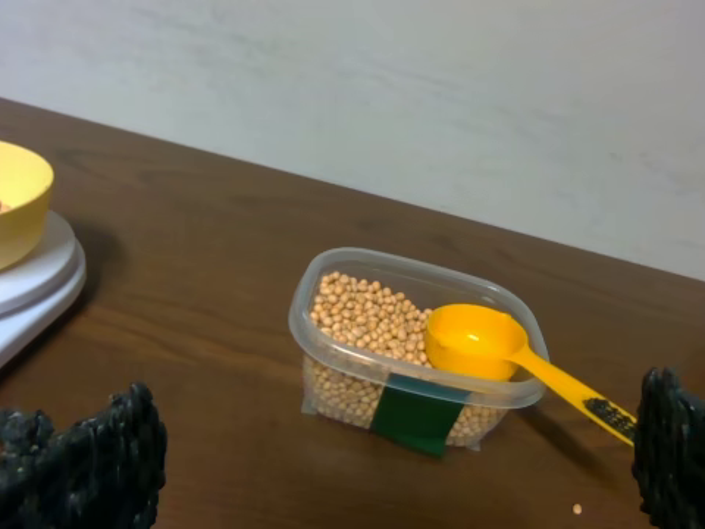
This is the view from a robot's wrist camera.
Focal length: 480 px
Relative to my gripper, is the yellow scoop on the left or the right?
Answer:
right
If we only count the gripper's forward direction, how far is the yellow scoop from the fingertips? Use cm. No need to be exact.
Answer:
20
